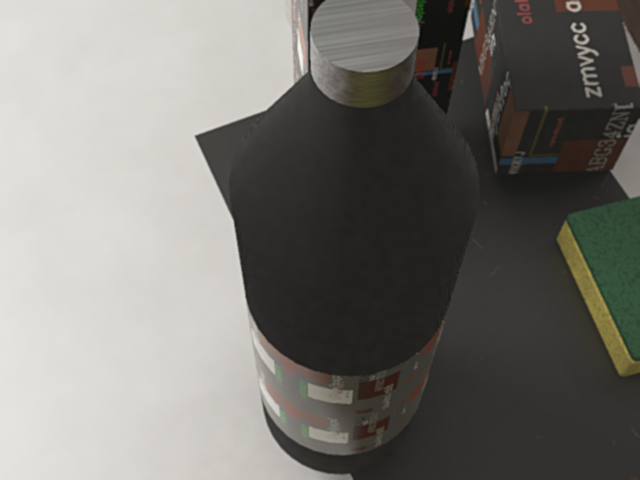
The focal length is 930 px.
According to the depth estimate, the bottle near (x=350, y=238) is 0.292 m from the camera.
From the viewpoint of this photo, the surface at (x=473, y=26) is 0.656 m away.
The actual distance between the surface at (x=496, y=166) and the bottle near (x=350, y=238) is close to 0.326 m.
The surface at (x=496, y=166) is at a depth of 0.597 m.
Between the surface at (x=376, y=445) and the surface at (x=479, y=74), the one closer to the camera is the surface at (x=376, y=445).
